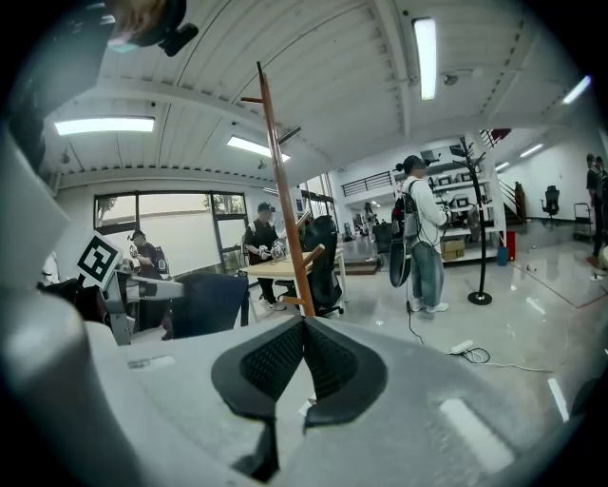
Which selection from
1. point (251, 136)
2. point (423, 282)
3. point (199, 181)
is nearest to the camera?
point (423, 282)

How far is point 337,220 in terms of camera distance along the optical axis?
519.3 cm

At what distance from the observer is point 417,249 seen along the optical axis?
113.9 cm

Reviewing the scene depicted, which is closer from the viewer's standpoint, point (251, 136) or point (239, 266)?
point (251, 136)

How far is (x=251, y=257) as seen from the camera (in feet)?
6.63

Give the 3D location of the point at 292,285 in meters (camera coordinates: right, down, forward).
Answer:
(-0.113, 0.338, 1.196)

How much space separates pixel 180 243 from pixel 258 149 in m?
2.53

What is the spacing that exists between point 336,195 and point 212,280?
548.7 centimetres

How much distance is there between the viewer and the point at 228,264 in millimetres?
3325

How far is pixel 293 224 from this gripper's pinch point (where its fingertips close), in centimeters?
30.5

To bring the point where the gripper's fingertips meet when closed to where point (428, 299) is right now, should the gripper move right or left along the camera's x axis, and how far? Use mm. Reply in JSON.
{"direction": "right", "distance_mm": 1245}

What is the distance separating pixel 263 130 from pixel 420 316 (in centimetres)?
308.5

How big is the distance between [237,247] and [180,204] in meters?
1.73

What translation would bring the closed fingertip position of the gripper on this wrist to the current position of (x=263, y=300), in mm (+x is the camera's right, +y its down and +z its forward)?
(-741, 911, 2320)

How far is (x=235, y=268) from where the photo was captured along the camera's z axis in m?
3.46

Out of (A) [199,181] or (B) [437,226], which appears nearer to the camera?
(B) [437,226]

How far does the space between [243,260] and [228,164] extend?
2374mm

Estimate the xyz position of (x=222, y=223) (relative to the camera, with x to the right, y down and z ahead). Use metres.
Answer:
(-2.042, -0.572, 3.241)

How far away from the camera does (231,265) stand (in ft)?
11.07

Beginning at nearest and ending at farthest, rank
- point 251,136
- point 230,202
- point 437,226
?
point 437,226
point 251,136
point 230,202

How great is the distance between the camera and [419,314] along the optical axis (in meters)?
1.18

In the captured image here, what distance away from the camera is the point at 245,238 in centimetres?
202.7

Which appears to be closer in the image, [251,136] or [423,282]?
[423,282]

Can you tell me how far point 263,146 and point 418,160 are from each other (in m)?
2.06

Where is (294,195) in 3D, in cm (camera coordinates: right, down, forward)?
(-40.1, -178.4, 487.7)

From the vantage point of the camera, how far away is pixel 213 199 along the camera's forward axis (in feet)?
10.04

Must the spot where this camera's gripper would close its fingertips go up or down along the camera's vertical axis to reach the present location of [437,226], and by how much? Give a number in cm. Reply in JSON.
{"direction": "up", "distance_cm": 22.7}
